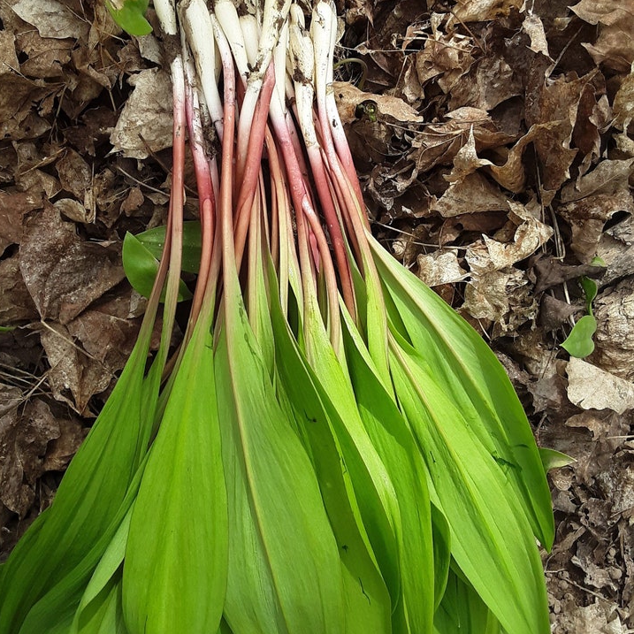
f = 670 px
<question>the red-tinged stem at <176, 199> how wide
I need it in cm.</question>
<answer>About 0.7 centimetres</answer>
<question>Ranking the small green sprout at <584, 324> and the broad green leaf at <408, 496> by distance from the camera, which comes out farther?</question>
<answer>The small green sprout</answer>
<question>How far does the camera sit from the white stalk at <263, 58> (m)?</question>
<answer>About 0.360 metres</answer>
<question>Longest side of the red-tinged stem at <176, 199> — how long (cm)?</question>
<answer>About 15.1 centimetres</answer>
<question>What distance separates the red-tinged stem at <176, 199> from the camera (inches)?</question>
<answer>About 13.6 inches</answer>
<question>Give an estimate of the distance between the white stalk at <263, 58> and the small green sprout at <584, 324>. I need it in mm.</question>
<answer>About 226 millimetres</answer>
